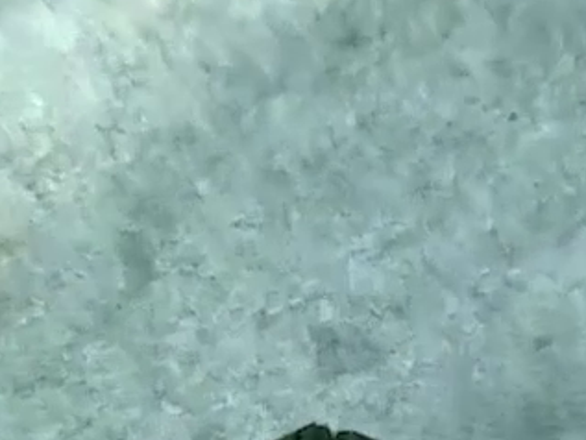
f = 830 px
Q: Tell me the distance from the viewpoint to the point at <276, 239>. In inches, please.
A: 5.5 in
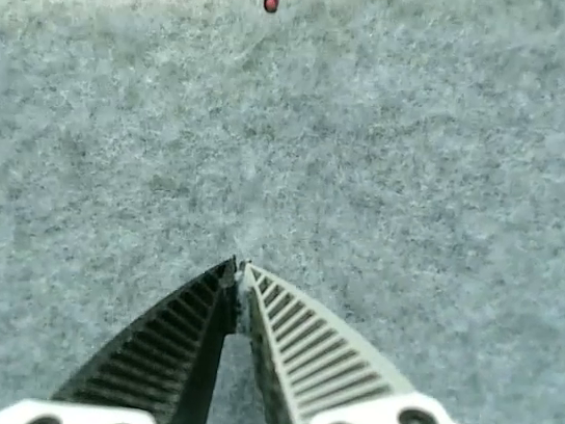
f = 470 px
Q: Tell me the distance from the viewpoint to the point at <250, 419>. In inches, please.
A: 4.9 in
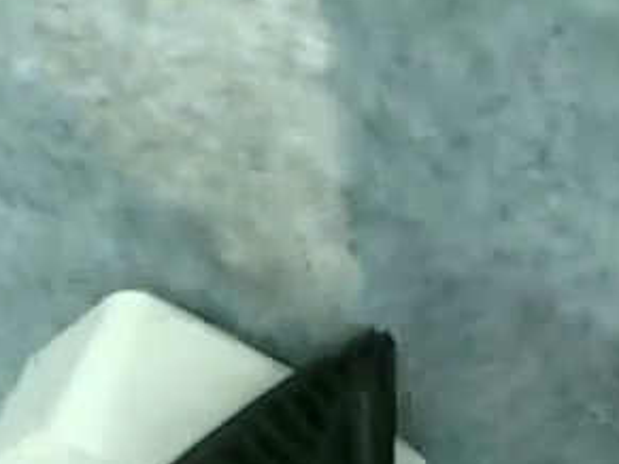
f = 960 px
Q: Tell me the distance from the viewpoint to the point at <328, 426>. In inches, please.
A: 4.2 in
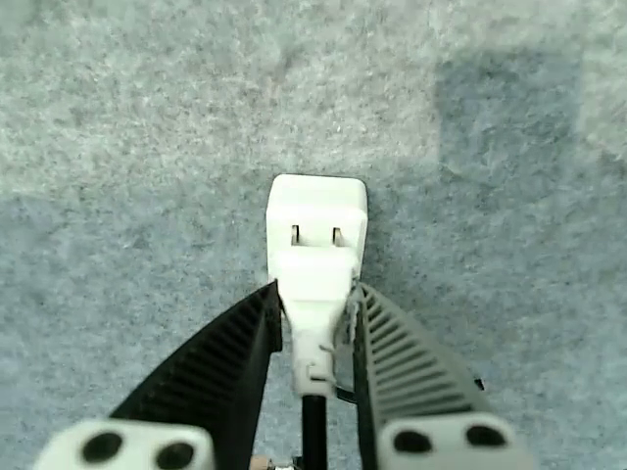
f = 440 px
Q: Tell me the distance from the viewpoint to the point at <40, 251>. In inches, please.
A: 6.4 in
